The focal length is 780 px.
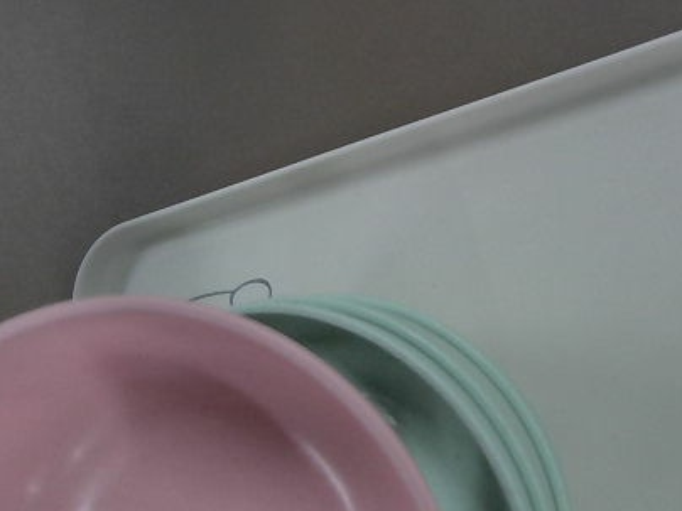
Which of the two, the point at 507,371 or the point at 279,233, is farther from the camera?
the point at 279,233

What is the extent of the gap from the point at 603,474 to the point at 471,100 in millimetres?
133

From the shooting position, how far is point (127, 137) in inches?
13.50

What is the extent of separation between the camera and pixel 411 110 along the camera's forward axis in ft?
0.930

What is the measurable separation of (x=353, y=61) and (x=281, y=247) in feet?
0.252

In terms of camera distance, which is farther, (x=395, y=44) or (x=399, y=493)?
(x=395, y=44)

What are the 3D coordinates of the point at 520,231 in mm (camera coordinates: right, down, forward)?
(61, -8, 262)

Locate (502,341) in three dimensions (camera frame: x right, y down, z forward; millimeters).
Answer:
(55, 29, 264)

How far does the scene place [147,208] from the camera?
1.103ft

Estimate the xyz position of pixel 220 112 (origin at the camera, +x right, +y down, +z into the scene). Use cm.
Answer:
(-4.9, -5.9, 32.1)

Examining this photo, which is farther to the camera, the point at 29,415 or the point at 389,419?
the point at 389,419

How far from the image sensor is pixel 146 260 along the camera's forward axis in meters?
0.333

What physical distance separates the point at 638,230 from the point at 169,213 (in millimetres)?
182

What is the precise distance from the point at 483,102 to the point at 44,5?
22.3 cm

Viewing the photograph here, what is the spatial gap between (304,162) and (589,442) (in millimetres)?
140

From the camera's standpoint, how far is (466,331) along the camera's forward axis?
27.0 centimetres

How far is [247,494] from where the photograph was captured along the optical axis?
197mm

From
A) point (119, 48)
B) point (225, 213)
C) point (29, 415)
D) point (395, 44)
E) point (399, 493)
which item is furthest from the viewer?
point (119, 48)

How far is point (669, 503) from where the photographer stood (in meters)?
0.239

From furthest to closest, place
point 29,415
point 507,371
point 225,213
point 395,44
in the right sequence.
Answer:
point 225,213 > point 395,44 > point 507,371 > point 29,415

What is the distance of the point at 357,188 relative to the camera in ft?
0.953

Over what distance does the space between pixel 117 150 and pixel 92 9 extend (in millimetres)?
68

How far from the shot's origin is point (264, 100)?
1.023 feet
